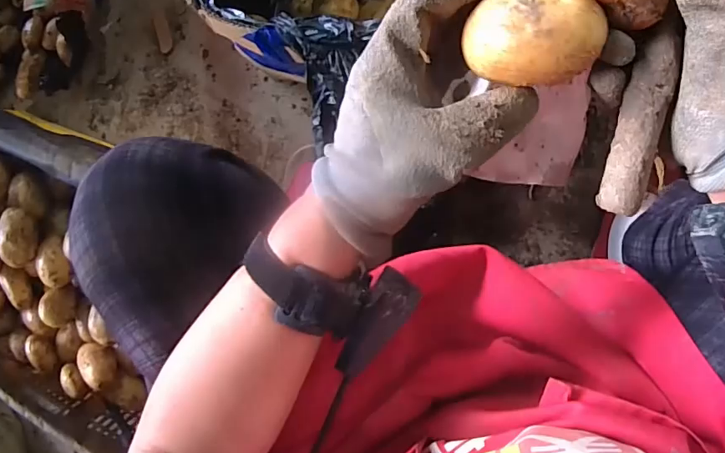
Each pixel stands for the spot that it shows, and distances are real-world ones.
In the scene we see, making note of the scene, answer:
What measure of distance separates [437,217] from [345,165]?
1.436 ft

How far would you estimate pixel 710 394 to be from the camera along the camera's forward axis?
0.315 meters

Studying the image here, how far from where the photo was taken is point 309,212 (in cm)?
28.0

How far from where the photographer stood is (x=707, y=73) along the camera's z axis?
205 mm

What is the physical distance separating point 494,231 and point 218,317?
20.01 inches

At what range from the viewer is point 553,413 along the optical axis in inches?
12.45

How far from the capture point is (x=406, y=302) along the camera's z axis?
0.310 meters

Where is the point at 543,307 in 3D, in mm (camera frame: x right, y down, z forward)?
(150, 68, 407)

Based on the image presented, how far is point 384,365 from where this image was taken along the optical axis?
0.424 meters

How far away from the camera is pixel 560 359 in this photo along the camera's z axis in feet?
1.251

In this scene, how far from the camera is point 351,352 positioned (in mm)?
321

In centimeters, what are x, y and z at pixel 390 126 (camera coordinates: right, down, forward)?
(1.3, -4.9, 25.4)

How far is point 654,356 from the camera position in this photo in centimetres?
35.0

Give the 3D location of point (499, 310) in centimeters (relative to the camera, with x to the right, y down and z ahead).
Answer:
(11.4, 7.1, 41.7)

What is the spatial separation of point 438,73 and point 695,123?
14.7 centimetres
